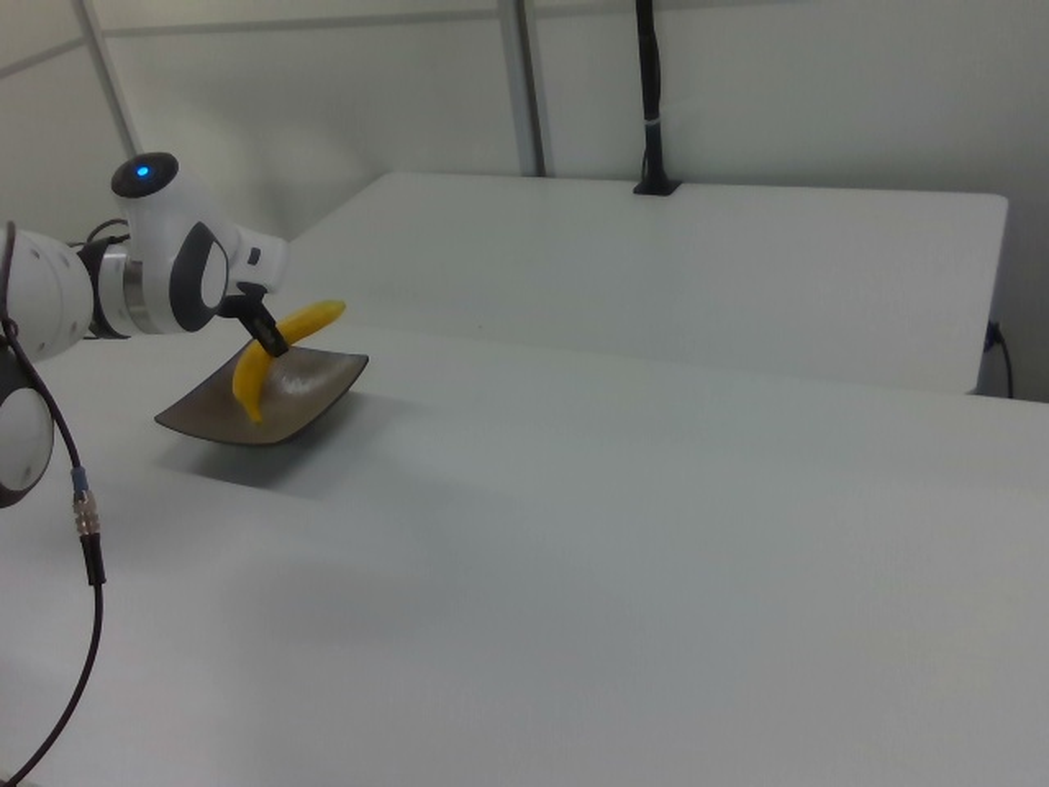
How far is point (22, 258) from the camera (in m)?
0.741
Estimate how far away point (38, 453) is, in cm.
65.8
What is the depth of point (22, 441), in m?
0.641
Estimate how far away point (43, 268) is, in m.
0.757
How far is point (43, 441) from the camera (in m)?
0.663
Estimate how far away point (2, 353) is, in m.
0.668
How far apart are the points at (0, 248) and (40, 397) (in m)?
0.136
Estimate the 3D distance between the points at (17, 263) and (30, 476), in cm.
17.5
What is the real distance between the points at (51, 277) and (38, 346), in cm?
5.4
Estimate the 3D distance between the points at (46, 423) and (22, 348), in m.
0.107
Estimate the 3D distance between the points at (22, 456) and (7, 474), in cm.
1.4
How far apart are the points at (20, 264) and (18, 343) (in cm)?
5.8
